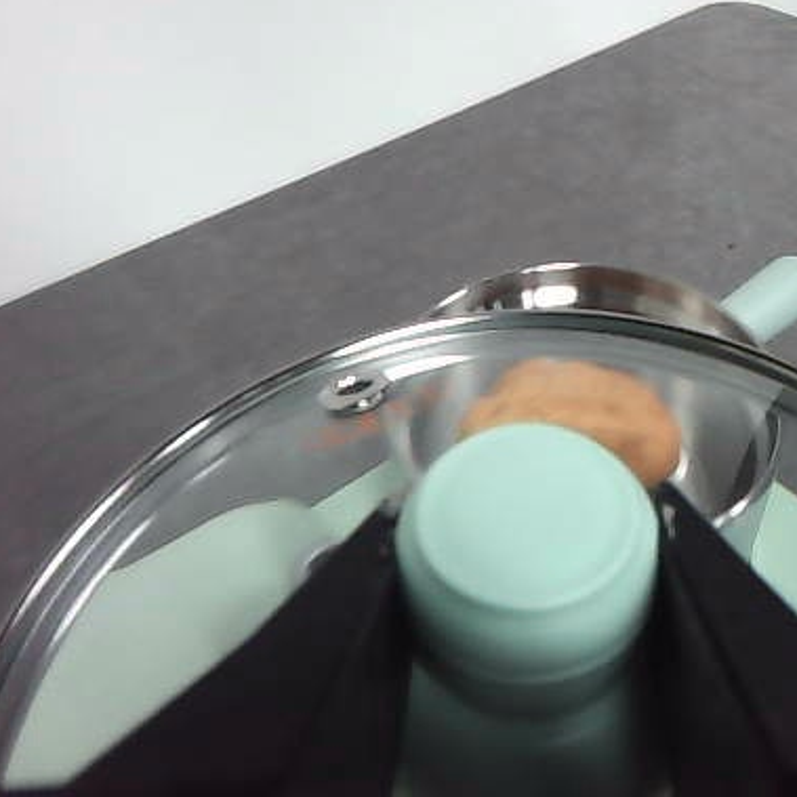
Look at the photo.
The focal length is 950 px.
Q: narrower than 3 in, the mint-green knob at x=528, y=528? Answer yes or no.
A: Yes.
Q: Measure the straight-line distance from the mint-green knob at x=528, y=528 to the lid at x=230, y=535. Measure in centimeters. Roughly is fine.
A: Best guess: 8 cm.
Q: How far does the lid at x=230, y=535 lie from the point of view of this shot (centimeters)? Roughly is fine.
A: Around 17 cm.
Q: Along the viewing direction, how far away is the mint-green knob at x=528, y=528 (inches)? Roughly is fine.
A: Its depth is about 4 in.
